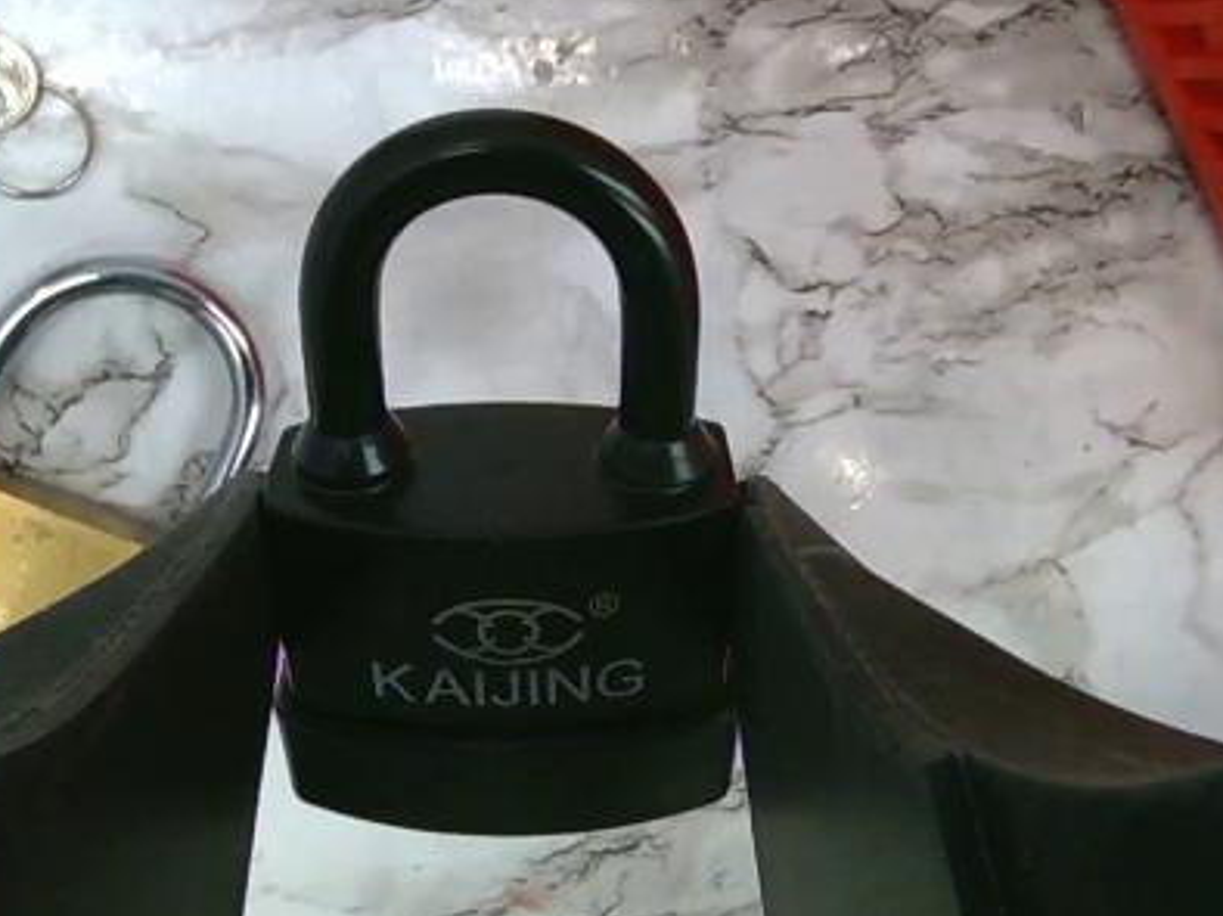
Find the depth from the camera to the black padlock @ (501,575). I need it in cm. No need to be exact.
13 cm
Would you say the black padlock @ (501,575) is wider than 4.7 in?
nope
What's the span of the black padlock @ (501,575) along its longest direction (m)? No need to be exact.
0.08 m
